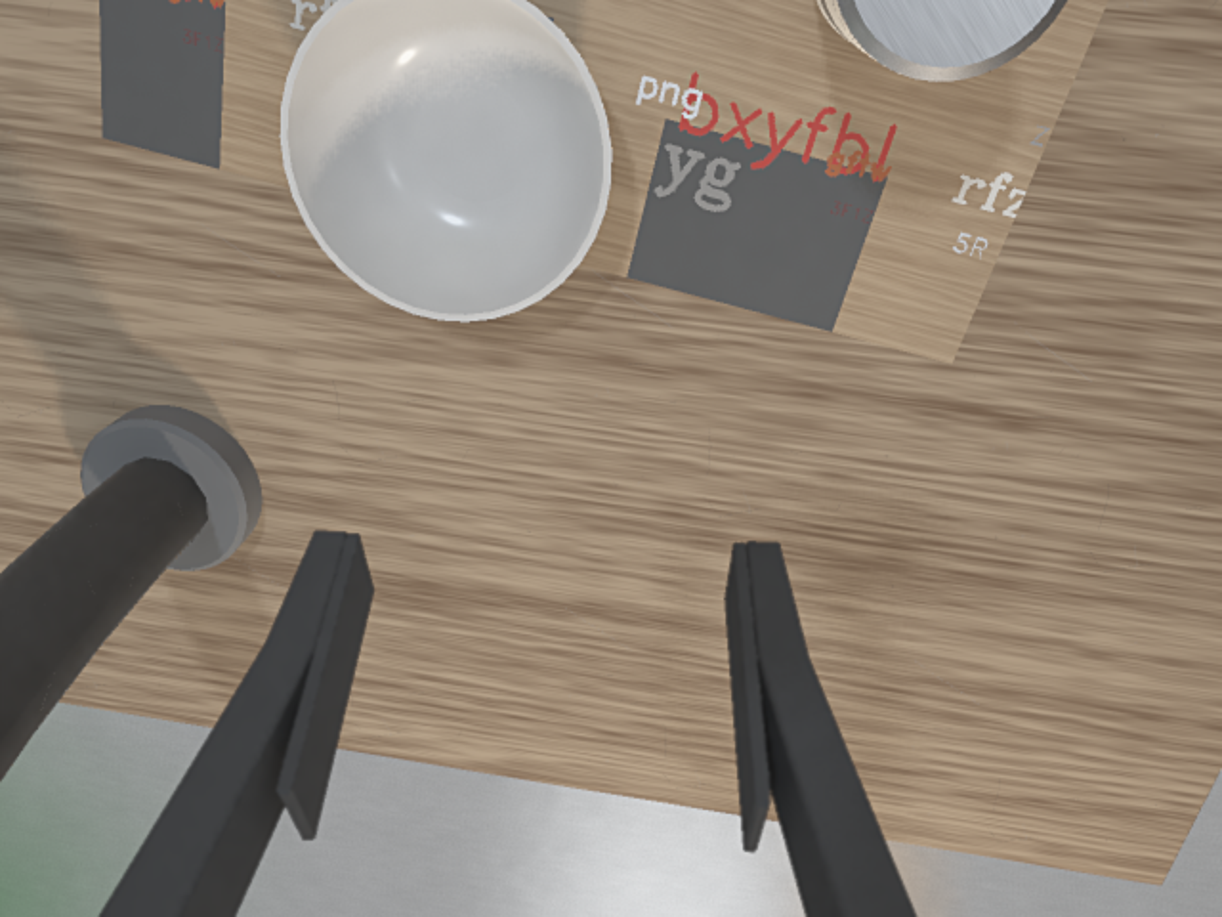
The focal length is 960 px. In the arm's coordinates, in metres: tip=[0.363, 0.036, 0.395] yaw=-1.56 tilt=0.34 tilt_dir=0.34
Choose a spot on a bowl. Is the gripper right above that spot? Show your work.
Bowl: pixel (445, 151)
Where the gripper would land: (680, 180)
Error right in the picture ~ -0.101 m
Error up in the picture ~ 0.009 m
Picture right, in the arm's axes = (cos(yaw), sin(yaw)) = (cos(-1.56), sin(-1.56)) = (0.011, -1.000)
Picture up, in the arm's axes = (-sin(yaw), cos(yaw)) = (1.000, 0.011)
Move = error right * picture right + error up * picture up = -0.101 * (0.011, -1.000) + 0.009 * (1.000, 0.011) = (0.008, 0.101) m
Goal = tip + move = (0.363, 0.036) + (0.008, 0.101) = (0.371, 0.137) m
Length of the move = sqrt(0.008**2 + 0.101**2) = 0.101 m
Lined up (within 0.02 m)? 0.101 >= 0.02, so no
